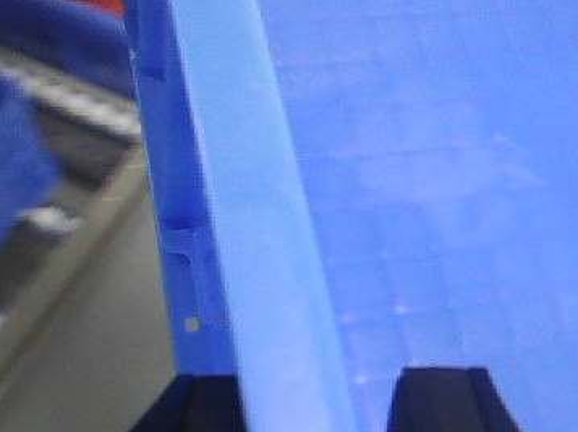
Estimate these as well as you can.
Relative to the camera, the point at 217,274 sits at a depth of 11.8 cm.
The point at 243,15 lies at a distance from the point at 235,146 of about 2.9 cm.
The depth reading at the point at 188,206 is 25.6 cm.
